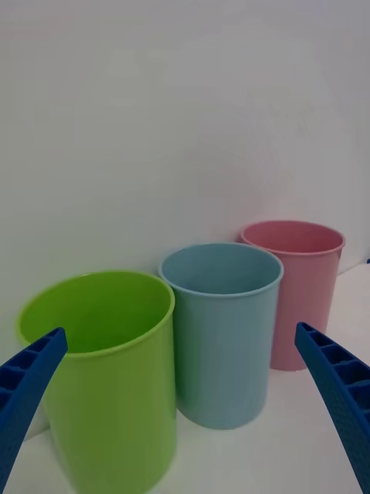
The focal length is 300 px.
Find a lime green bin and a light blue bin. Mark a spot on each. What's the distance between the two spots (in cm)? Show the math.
Lime green bin: pixel (112, 409), depth ≈ 29.2 cm
Light blue bin: pixel (223, 316), depth ≈ 35.1 cm
Difference in the image plane ≈ 13.9 cm
Depth difference = 35.1 - 29.2 = 5.9 cm
Straight-line distance = sqrt(difference in the image plane^2 + depth difference^2) = sqrt(13.9^2 + 5.9^2) = 15.1 cm
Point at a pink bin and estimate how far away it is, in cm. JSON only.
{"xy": [310, 259], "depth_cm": 43.8}
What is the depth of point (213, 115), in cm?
44.4
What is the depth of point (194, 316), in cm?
36.1
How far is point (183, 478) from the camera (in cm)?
37.2
